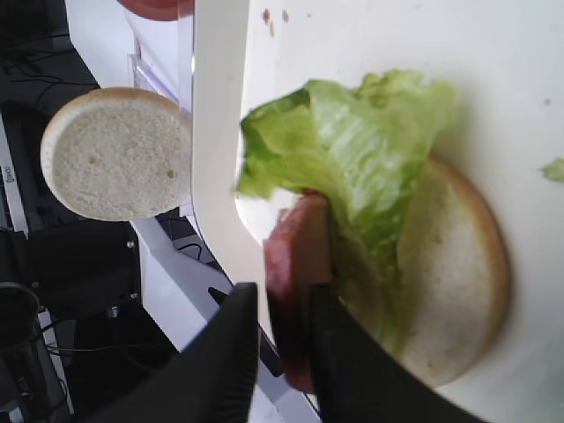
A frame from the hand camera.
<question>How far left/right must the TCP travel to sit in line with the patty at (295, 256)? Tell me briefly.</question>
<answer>Approximately 0.003 m right.</answer>
